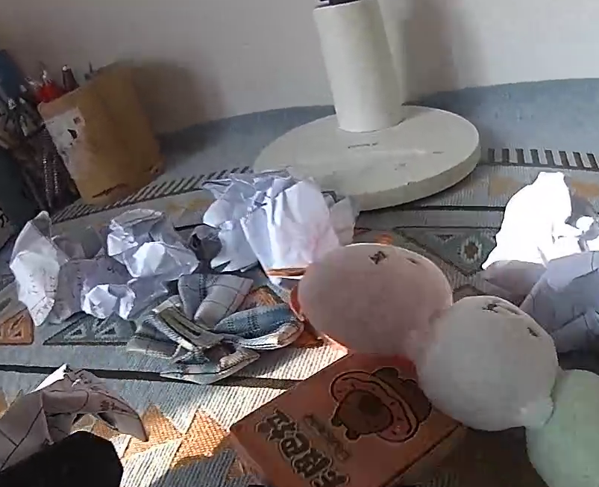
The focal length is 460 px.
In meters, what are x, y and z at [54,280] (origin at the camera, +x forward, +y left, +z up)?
(0.236, 0.139, -0.012)

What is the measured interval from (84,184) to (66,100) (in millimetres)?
88

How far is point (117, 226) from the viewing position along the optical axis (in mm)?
225

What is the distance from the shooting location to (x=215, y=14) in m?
0.39

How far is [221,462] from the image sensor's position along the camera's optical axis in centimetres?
15.2

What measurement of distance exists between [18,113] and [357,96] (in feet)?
1.23

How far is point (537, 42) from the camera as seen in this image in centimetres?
31.8

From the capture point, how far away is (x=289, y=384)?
0.17m

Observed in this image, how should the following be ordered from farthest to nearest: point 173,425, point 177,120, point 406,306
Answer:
1. point 177,120
2. point 173,425
3. point 406,306

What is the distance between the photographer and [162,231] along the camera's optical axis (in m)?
0.23

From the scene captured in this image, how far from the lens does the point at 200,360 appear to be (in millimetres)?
186

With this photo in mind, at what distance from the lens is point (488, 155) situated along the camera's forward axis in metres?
0.30

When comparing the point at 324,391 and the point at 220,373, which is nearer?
the point at 324,391

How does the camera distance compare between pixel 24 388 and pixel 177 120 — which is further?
pixel 177 120

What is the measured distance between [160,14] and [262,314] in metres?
0.35

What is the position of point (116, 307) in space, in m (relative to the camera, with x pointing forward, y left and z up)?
(0.228, 0.096, -0.029)

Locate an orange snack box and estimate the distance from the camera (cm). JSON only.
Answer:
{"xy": [347, 435], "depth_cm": 10.8}

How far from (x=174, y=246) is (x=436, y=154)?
165 mm
